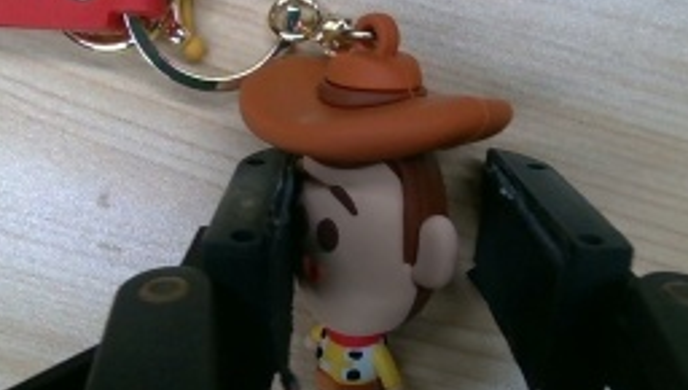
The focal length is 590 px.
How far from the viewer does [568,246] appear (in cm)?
7.0

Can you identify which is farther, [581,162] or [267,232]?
[581,162]

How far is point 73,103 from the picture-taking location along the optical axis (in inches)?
4.28

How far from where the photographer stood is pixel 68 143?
11.0cm

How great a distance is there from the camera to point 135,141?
0.359ft

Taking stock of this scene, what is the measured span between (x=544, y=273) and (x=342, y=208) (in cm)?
2.8

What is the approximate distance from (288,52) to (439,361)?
6.6 centimetres

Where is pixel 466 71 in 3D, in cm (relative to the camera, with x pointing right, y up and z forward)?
(2.2, 2.3, 10.6)

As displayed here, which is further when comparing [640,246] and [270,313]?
[640,246]

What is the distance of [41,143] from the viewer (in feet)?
0.361

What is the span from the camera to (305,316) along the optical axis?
0.321 feet

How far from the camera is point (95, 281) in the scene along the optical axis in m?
0.114

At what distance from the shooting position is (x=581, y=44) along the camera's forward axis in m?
0.105

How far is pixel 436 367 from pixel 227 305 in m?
0.059

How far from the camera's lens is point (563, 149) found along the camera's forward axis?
0.355ft

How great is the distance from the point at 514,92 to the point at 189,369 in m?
0.077

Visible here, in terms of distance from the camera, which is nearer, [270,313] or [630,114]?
[270,313]

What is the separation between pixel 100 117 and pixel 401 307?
6.7 centimetres

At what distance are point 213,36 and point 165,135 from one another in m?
0.021

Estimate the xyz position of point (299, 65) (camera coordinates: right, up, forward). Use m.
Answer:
(-0.007, 0.019, 0.086)

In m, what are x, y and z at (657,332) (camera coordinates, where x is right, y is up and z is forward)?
(0.033, -0.014, 0.062)
